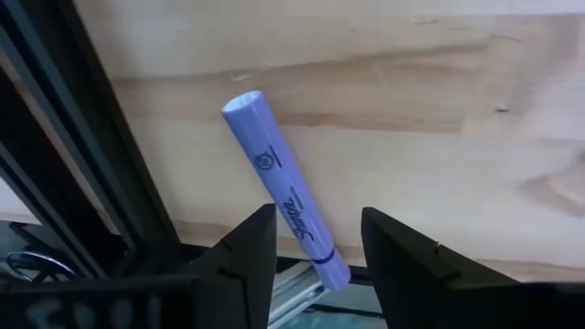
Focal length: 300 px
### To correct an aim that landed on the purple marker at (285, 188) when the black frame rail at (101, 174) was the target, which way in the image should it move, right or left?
Left

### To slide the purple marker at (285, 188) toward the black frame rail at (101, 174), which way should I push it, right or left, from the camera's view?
Left

